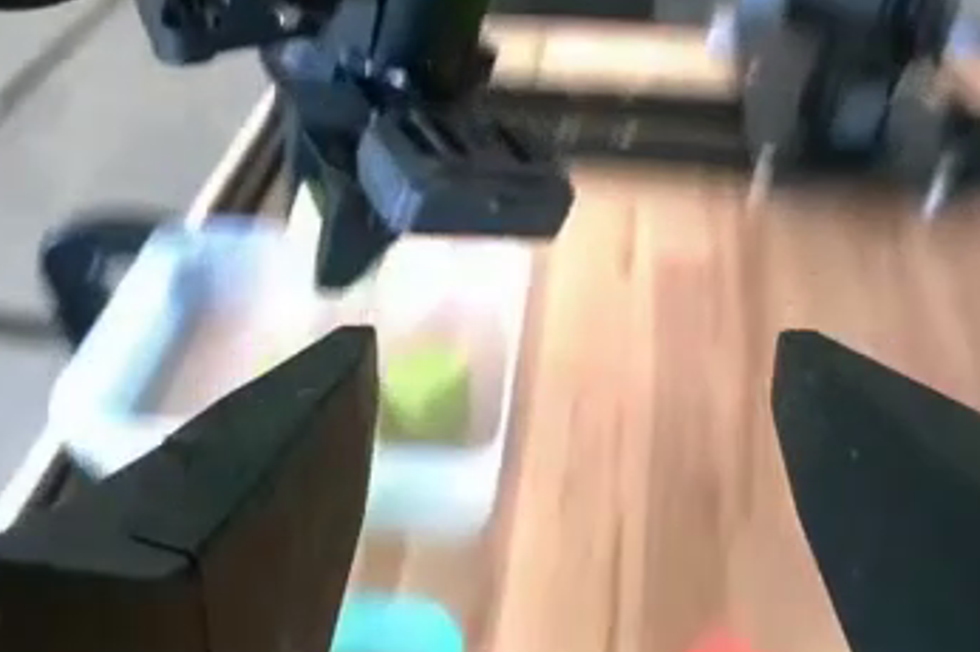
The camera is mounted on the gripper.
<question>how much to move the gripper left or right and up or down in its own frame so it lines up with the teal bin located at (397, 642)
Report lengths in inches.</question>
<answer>1.9 in left / 7.3 in down</answer>
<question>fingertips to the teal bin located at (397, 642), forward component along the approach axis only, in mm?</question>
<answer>145 mm</answer>
